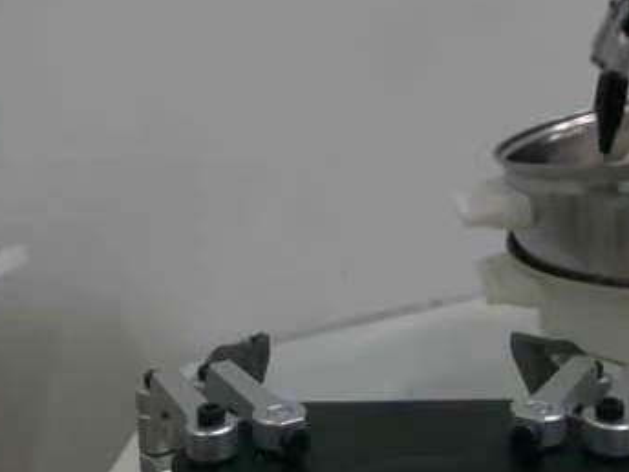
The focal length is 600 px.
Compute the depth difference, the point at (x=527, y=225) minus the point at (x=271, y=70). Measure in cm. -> -32 centimeters.
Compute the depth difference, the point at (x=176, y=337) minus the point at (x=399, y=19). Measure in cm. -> 13 centimeters.
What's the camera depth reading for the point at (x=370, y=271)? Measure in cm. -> 76 centimeters.
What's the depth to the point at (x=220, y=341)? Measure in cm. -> 81 centimeters.
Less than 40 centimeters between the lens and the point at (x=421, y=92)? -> No.
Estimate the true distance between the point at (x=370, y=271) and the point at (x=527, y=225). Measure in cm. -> 39 centimeters.
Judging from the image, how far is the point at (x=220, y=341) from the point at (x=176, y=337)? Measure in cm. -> 6 centimeters.
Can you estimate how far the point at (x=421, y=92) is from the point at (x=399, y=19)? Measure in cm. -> 9 centimeters.
